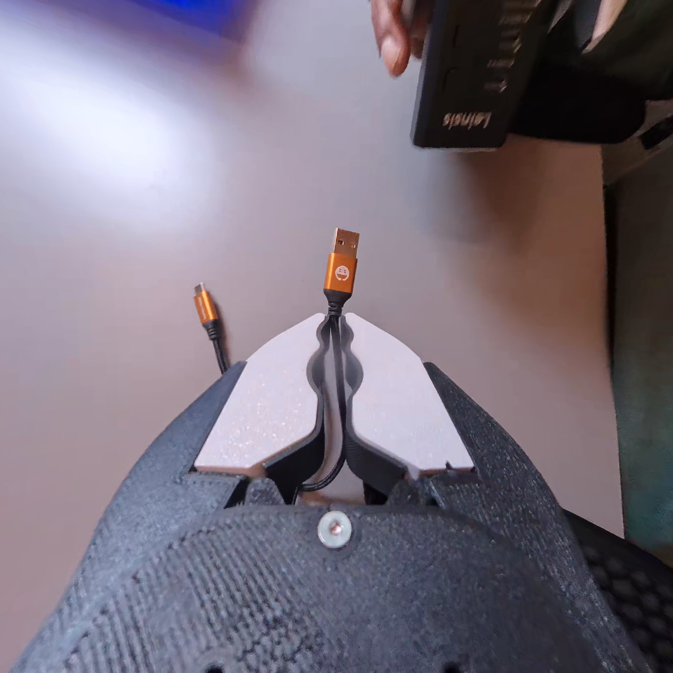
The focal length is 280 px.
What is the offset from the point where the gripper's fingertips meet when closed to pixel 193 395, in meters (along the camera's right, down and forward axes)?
(-0.093, 0.048, 0.040)

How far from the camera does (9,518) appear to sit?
0.519ft

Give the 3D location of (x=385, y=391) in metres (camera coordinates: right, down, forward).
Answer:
(0.015, 0.016, 0.084)

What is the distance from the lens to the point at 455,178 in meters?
0.243

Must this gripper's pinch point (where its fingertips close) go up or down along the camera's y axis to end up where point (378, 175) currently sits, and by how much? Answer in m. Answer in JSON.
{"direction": "up", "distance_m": 0.122}

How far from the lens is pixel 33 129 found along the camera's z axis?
192 millimetres

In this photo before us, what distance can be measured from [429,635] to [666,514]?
29.2 cm

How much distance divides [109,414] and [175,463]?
15.2cm

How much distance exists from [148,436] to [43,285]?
117 mm

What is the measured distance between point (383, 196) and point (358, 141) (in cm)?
5.1

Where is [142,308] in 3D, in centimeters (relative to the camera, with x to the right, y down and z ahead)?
(-12.9, -1.9, 18.7)

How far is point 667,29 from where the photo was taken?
0.732ft

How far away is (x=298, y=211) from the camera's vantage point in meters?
0.215

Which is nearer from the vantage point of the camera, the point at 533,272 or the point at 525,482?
the point at 525,482

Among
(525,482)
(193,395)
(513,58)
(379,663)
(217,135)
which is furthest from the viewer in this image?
(217,135)

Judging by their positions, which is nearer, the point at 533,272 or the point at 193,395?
the point at 193,395

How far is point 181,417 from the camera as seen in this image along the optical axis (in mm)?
75

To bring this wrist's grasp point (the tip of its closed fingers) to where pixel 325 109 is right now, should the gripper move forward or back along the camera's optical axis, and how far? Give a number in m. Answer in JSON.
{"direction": "forward", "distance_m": 0.088}

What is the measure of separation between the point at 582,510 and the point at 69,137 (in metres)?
0.460

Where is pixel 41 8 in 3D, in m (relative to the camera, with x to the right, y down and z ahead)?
(-0.215, -0.238, 0.205)

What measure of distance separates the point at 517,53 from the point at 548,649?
0.198 meters

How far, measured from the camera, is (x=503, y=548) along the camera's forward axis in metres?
0.048

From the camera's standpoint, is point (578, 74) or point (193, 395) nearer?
point (193, 395)

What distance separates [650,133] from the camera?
52.1cm

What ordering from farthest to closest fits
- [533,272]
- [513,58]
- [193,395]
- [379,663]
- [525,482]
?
1. [533,272]
2. [193,395]
3. [513,58]
4. [525,482]
5. [379,663]

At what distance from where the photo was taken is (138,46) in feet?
0.700

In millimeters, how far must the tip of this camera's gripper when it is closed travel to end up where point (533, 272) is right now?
200
